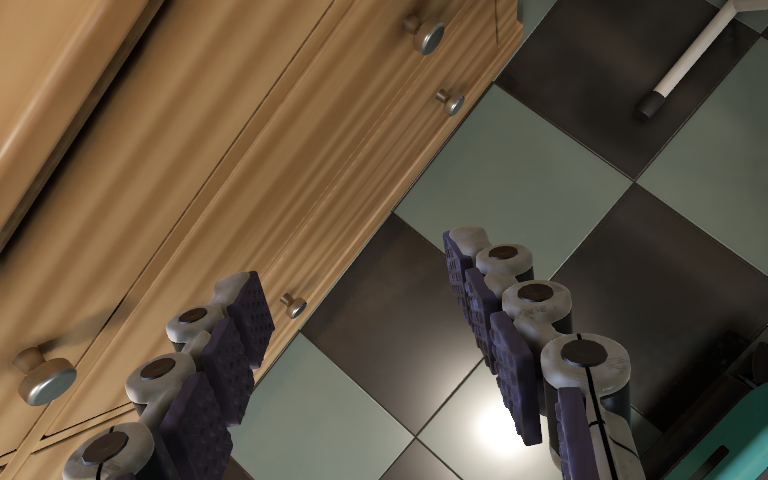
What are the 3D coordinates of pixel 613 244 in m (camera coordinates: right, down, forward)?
(0.396, 0.008, 0.862)

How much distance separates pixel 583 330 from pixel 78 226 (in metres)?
0.802

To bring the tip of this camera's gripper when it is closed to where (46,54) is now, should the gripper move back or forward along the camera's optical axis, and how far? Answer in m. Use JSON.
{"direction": "forward", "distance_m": 0.041}

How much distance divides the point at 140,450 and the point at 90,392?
0.419m

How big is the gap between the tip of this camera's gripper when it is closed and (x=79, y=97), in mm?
150

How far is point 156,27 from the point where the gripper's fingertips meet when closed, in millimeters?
186

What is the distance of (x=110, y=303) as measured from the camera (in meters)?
0.369

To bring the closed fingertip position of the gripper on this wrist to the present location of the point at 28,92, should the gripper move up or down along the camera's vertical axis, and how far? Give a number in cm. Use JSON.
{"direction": "up", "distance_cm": 7.6}

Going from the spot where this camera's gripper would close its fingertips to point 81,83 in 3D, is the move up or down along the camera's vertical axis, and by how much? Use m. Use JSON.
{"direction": "up", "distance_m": 0.082}

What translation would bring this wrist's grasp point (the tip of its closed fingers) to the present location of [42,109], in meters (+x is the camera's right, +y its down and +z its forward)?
(-0.125, -0.070, 0.046)

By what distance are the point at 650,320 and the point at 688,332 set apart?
0.060 meters

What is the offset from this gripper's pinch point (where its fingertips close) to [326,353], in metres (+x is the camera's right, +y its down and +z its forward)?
(-0.105, 0.204, 0.836)

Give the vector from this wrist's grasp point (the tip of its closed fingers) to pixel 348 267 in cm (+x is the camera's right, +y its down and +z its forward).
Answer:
(-6.1, 3.4, 82.8)

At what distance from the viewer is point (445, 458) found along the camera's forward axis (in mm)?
926

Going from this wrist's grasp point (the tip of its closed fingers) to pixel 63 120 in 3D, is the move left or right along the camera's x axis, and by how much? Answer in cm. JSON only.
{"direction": "left", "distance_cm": 12.3}

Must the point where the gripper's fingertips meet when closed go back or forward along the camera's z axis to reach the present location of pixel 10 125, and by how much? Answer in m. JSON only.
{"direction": "forward", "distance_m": 0.045}

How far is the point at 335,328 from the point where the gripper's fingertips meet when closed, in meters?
0.851

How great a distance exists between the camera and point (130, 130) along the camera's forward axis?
272mm

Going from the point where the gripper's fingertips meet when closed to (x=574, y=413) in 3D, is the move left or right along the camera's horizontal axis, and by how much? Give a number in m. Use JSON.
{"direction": "right", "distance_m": 0.038}

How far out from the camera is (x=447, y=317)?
3.045ft
